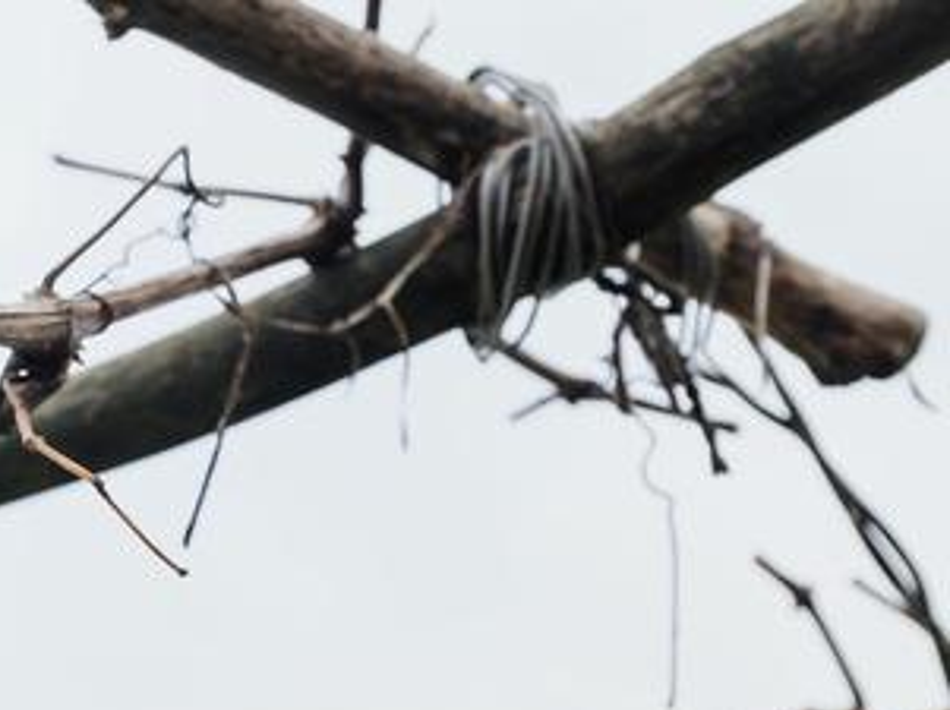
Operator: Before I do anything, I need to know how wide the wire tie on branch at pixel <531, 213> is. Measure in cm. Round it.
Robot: 4 cm.
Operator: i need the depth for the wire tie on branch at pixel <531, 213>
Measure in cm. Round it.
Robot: 102 cm.
